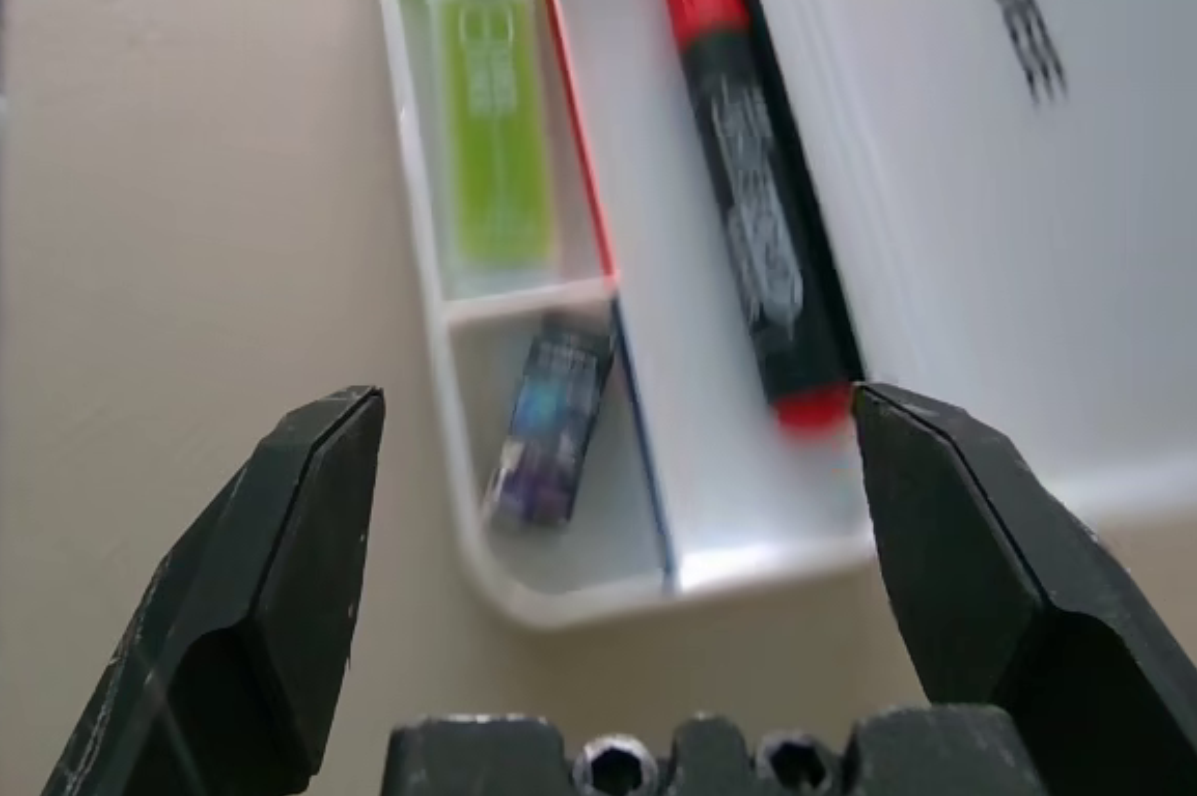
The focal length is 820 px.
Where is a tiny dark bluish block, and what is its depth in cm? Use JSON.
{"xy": [550, 419], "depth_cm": 16.2}
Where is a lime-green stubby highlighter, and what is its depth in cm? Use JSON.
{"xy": [486, 102], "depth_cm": 18.1}
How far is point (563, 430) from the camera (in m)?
0.16
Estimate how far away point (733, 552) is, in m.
0.16
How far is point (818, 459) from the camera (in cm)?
16.6
